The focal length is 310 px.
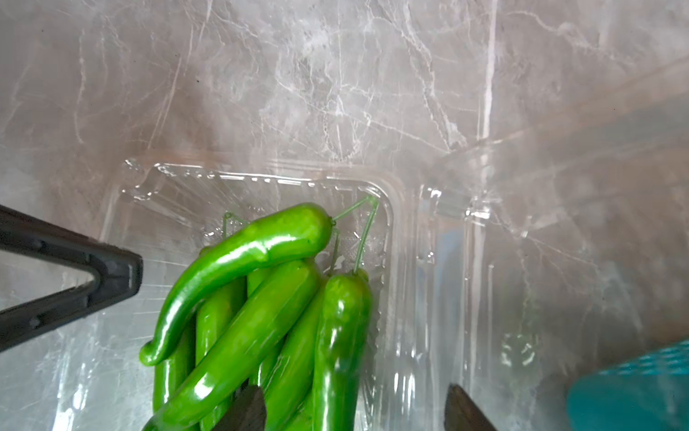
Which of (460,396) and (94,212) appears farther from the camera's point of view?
(94,212)

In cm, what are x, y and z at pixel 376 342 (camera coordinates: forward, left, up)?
(16.6, -1.8, -6.6)

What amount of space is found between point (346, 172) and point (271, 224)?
0.073 meters

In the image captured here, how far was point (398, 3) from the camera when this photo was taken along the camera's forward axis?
217 mm

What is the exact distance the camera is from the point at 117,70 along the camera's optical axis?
22.1 centimetres

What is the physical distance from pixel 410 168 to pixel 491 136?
5.4 cm

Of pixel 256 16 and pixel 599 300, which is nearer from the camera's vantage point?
pixel 599 300

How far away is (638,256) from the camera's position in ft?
0.546

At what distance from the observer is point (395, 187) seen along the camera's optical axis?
0.187m

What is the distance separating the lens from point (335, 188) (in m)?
0.189

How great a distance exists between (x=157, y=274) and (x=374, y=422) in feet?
0.484

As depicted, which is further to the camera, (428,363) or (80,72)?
(80,72)

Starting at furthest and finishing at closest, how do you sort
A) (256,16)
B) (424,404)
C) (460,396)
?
(256,16) > (424,404) > (460,396)

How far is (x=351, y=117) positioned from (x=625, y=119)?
17.0cm

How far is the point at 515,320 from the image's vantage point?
16.4cm

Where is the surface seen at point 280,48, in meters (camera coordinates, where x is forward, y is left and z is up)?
(0.215, 0.043, 0.106)

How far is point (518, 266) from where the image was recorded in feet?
0.558

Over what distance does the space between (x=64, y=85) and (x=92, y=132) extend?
0.043 meters

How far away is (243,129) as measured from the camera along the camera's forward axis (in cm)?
20.3

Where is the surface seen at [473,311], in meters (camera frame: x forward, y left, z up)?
(0.166, -0.072, -0.050)

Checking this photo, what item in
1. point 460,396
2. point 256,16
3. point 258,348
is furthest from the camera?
point 256,16

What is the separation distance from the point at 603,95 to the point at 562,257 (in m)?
0.103

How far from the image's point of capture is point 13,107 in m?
0.221
